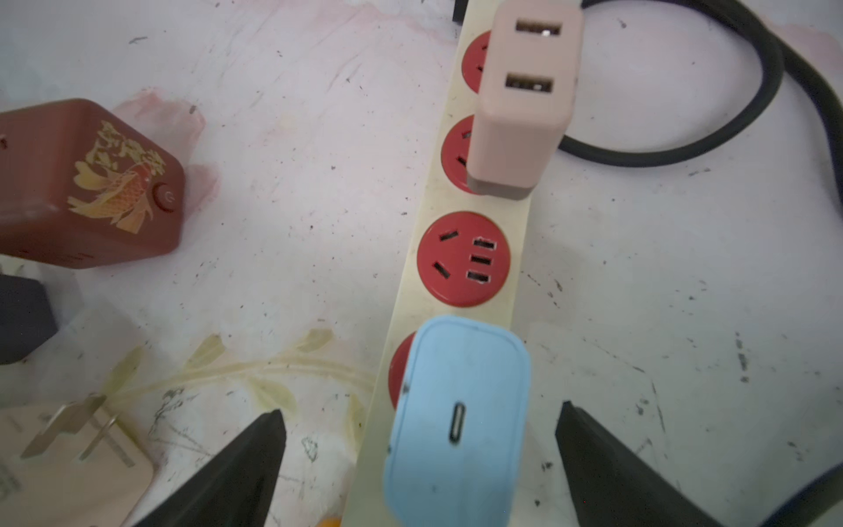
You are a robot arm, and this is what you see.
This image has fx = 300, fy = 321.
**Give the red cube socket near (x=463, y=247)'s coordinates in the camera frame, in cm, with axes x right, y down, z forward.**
(1.9, -0.4, 11.7)

